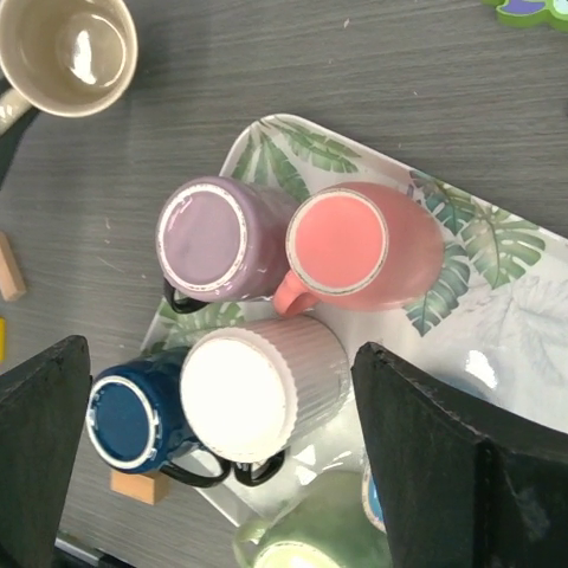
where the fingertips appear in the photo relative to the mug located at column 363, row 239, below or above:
Below.
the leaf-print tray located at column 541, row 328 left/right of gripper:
Right.
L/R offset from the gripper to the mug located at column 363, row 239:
Right: 72 mm.
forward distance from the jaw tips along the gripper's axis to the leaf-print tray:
101 mm.
